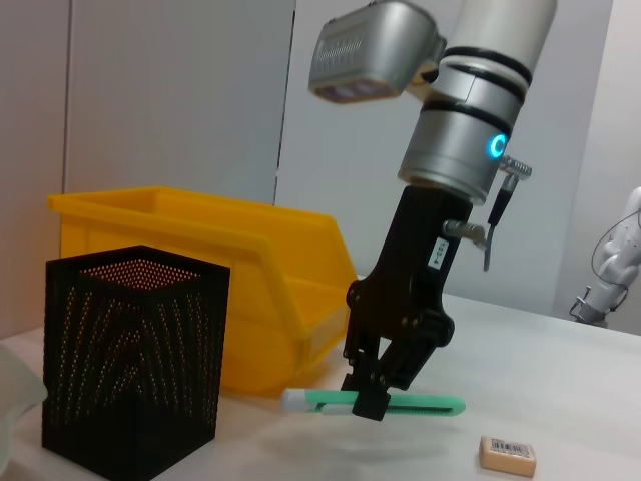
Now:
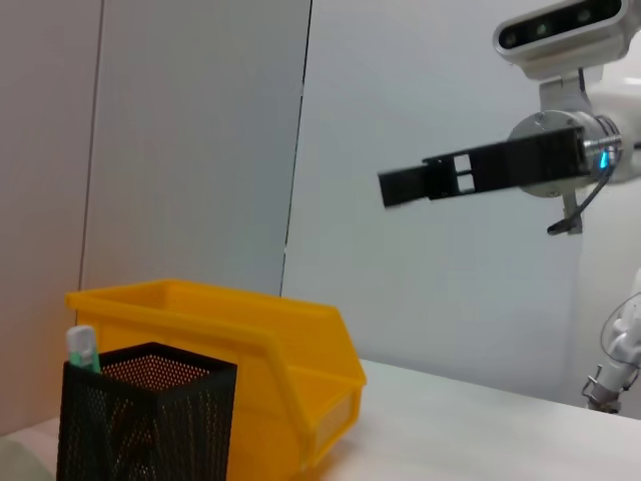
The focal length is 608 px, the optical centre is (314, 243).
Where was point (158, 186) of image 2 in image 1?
[144, 87]
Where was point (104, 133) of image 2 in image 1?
[83, 24]
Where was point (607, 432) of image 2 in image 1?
[600, 345]
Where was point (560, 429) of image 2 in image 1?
[553, 341]
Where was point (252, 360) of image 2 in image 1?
[246, 265]
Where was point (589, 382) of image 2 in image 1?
[577, 302]
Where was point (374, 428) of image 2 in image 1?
hidden
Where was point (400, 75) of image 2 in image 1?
out of view
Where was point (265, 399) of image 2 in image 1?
[260, 305]
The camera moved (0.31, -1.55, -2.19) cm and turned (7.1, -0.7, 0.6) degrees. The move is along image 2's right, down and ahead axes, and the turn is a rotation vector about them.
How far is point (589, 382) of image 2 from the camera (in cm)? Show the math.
In image 1: (577, 302)
Lens distortion: small
With the camera's turn undone = (577, 302) rotated by (-7.1, 0.7, -0.6) degrees = (592, 377)
Disparity in y = 377 - 382 = -5 px, too small to triangulate
Depth ~ 190.3 cm
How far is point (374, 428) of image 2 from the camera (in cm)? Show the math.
In image 1: hidden, so can't triangulate
Depth ~ 59.7 cm
